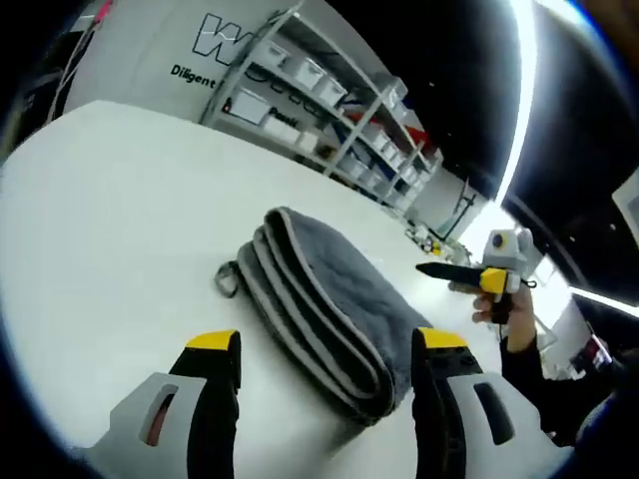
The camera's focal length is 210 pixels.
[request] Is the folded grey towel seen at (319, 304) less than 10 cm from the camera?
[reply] no
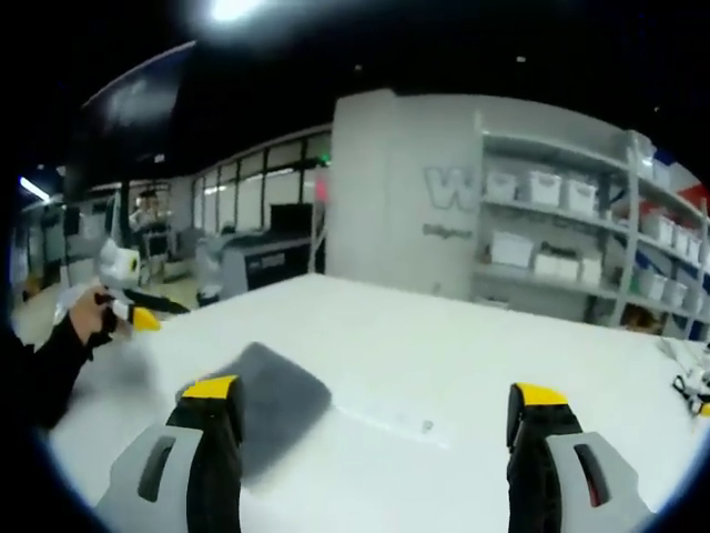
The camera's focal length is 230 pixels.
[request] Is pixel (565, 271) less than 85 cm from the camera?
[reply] no
